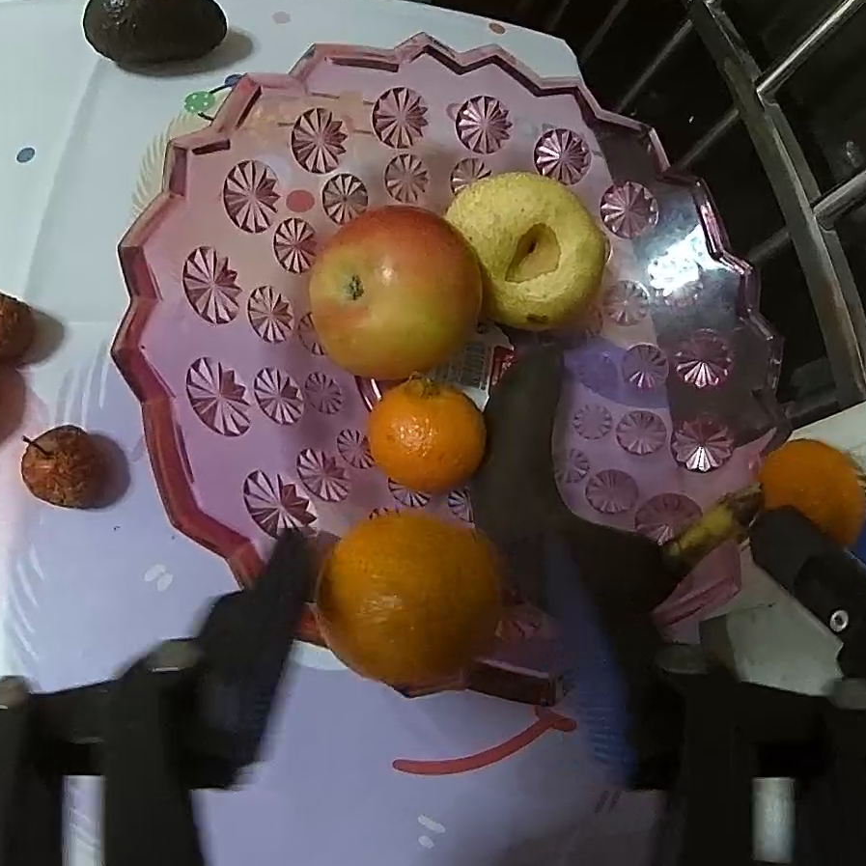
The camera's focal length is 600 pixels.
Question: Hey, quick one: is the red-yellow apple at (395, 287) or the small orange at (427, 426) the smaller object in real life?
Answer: The small orange

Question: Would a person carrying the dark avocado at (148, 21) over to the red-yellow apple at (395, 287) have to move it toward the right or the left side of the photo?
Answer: Right

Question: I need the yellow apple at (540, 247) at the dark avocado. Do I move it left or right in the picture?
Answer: Left

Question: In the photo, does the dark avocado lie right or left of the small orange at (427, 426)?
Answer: Left

